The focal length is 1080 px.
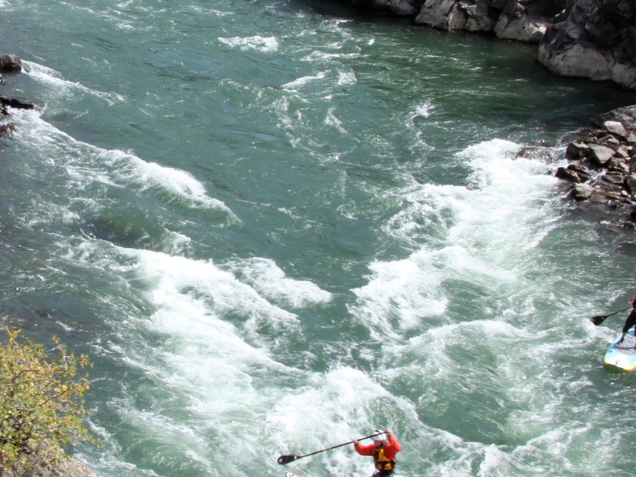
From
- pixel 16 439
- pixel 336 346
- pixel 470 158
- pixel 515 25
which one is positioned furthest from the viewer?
pixel 515 25

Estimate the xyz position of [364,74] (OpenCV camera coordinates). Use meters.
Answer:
(1.41, -5.16, 34.28)

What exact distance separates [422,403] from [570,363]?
354cm

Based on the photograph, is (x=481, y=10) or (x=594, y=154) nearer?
(x=594, y=154)

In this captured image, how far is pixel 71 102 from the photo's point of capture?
89.3ft

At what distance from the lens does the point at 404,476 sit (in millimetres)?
16099

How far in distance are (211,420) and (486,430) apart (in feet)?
14.8

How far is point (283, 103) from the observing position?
30556 millimetres

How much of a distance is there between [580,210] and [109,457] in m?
15.2

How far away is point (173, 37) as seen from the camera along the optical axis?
34.2 metres

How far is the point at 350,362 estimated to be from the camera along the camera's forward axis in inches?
726

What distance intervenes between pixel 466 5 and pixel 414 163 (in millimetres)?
14303

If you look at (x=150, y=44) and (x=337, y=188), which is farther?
(x=150, y=44)

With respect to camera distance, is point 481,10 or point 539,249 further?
point 481,10

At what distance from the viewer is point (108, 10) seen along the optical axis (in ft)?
116

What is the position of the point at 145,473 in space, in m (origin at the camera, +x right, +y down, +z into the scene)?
(-2.36, 3.22, 14.57)

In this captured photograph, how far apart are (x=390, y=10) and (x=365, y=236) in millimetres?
20454

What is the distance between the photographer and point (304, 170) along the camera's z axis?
26403 mm

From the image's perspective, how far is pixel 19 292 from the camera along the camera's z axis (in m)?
18.0

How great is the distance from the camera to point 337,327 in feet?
63.7

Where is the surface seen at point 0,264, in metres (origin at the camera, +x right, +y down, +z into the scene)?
(-5.69, 0.46, 18.85)

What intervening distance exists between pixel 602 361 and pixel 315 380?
5717 mm

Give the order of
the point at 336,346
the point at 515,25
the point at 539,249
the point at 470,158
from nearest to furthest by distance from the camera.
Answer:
the point at 336,346 → the point at 539,249 → the point at 470,158 → the point at 515,25
